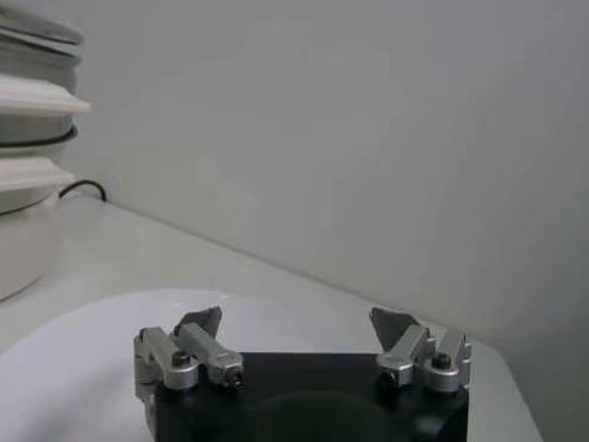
1. Which of the plate @ (47, 374) and the surface at (306, 113) is at the greater distance from the camera?
surface at (306, 113)
2. I want to know how far the surface at (43, 99) is from the plate @ (47, 374). Use cm.
19.3
3. What depth would a depth sensor at the camera report for the surface at (492, 165)? Use cm.
46.8
